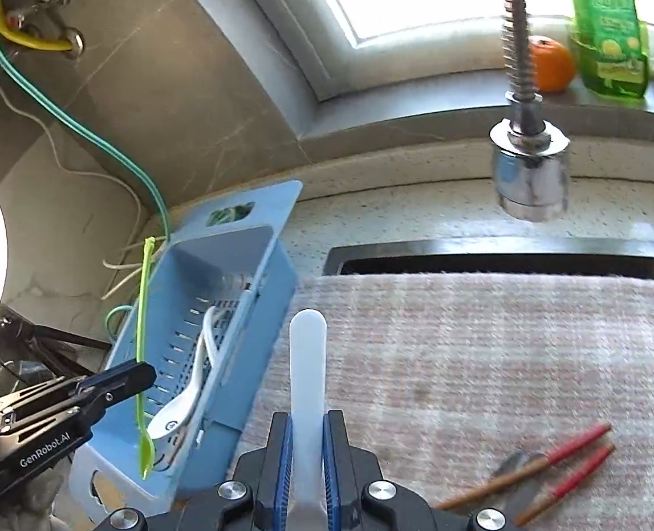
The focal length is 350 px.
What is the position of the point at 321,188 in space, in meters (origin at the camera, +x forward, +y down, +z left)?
(0.457, -0.101, 0.006)

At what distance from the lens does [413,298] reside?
0.889ft

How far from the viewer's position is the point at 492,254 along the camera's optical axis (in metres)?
0.303

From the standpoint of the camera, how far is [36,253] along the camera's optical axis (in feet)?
1.338

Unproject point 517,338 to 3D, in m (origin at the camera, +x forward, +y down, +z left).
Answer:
(0.215, 0.045, -0.132)

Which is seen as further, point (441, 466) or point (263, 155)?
point (263, 155)

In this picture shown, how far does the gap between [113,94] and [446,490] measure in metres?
0.575

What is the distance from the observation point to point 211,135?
1.436 feet

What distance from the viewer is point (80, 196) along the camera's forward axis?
48.2 cm

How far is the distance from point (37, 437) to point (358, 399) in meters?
0.208

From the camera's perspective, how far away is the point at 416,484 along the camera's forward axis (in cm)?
18.3

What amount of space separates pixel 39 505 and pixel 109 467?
11.8 centimetres

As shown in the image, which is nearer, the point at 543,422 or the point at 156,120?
the point at 543,422

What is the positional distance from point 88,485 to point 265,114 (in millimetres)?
452

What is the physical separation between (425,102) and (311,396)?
0.361 metres

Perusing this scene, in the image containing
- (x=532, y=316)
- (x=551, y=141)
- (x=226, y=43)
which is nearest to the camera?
(x=551, y=141)

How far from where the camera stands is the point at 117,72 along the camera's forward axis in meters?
0.357

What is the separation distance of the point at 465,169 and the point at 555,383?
26.1cm

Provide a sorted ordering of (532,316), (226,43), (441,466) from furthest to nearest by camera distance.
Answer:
(226,43) → (532,316) → (441,466)

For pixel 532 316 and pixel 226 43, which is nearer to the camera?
pixel 532 316

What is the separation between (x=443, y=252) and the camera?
32.7 centimetres

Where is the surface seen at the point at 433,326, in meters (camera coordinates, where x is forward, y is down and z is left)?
(0.250, 0.043, -0.079)

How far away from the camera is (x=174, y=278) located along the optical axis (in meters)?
0.404
